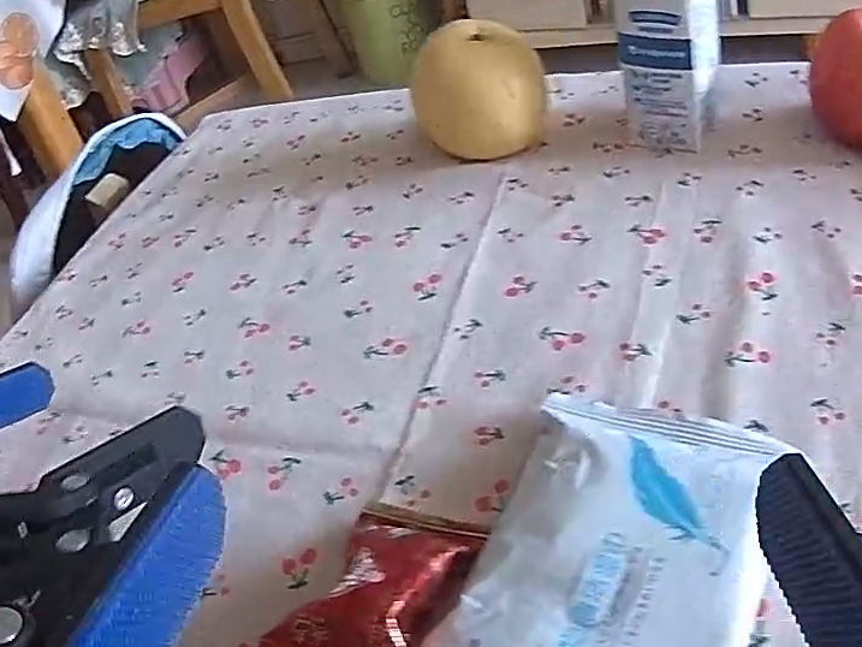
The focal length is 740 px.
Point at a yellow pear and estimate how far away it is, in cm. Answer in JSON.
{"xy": [480, 87], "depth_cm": 39.3}
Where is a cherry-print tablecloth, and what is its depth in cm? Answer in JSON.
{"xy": [732, 291], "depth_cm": 30.6}
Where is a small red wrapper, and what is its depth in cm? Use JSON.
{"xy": [372, 598], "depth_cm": 19.6}
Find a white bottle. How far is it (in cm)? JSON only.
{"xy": [666, 21], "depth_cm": 35.2}
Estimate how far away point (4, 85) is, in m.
1.169
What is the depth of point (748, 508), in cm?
20.6
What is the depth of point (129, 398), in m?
0.330
